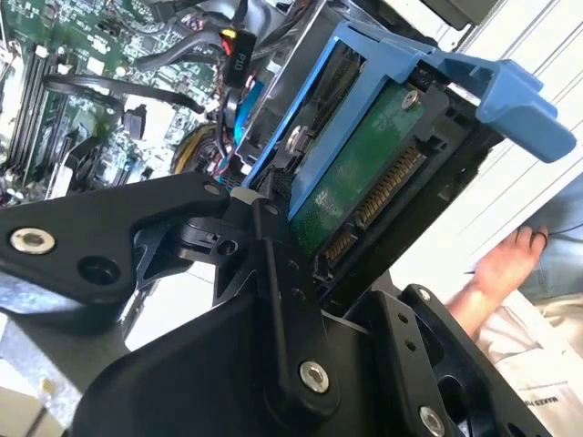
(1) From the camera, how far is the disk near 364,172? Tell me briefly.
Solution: The disk near 364,172 sits about 103 millimeters away.
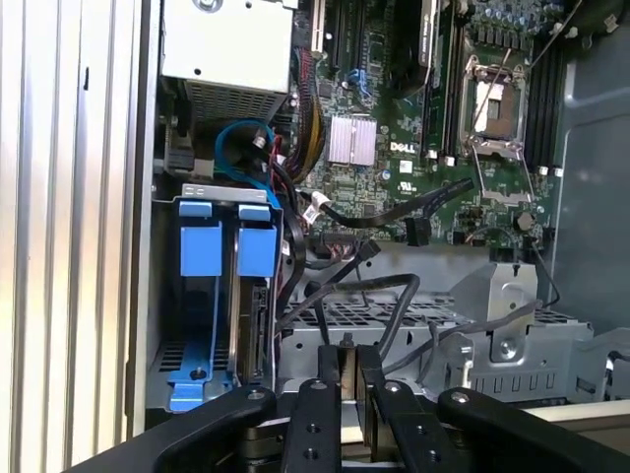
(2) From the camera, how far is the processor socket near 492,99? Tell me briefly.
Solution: The processor socket near 492,99 sits about 398 millimeters away.
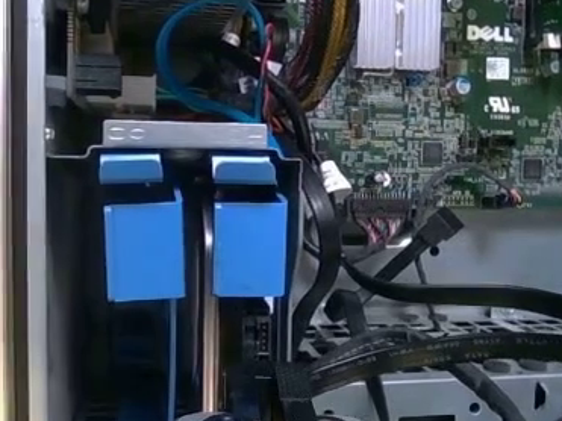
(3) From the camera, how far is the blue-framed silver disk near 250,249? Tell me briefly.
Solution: The blue-framed silver disk near 250,249 sits about 164 millimeters away.
